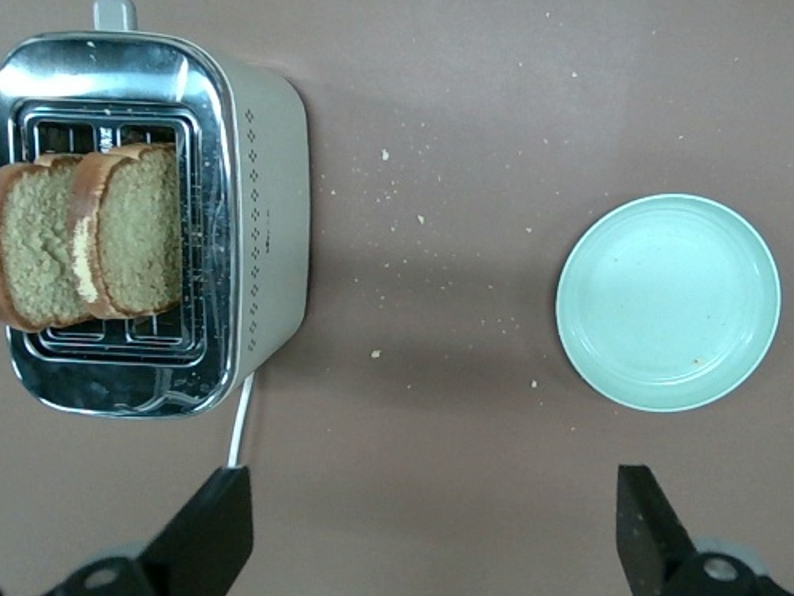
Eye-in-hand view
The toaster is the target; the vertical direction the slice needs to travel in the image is up.
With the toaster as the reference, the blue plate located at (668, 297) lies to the right in the picture.
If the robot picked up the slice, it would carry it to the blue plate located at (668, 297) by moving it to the right in the frame.
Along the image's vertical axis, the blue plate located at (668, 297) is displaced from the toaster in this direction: down.
